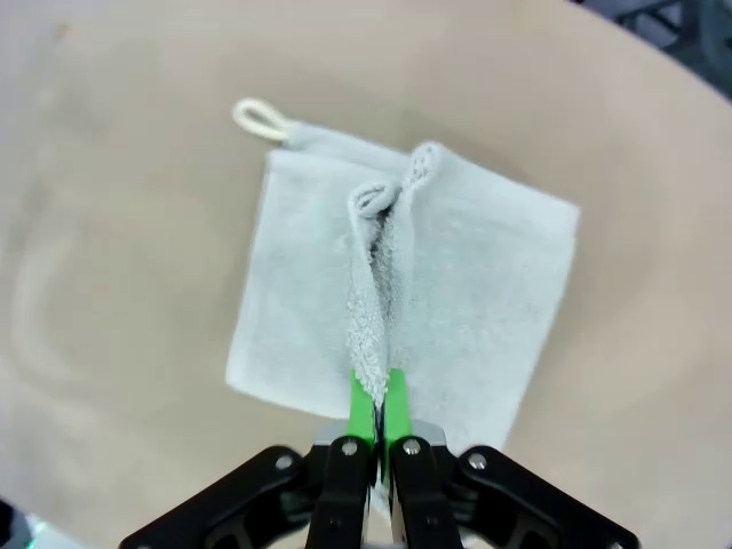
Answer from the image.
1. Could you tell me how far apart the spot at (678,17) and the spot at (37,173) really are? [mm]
Looks like 1413 millimetres.
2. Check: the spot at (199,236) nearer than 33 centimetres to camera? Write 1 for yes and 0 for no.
1
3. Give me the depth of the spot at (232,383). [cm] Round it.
27 centimetres from the camera.
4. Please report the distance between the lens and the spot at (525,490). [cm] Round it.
Approximately 9 centimetres.
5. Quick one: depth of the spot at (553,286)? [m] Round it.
Roughly 0.24 metres.
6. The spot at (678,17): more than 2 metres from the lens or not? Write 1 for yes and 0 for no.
0
